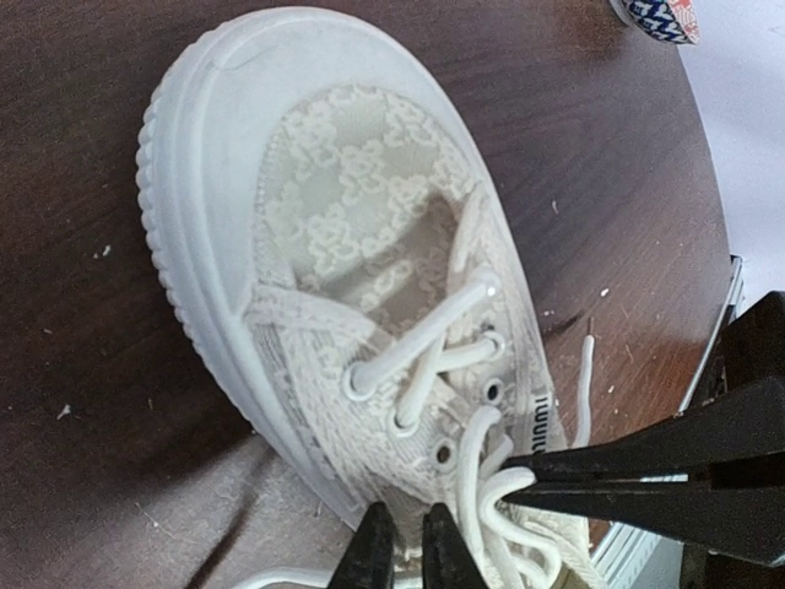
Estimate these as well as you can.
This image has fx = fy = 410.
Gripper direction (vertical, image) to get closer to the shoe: up.
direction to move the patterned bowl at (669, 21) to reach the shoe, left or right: left
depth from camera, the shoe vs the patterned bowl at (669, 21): closer
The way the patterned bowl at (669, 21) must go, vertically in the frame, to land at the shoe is down.
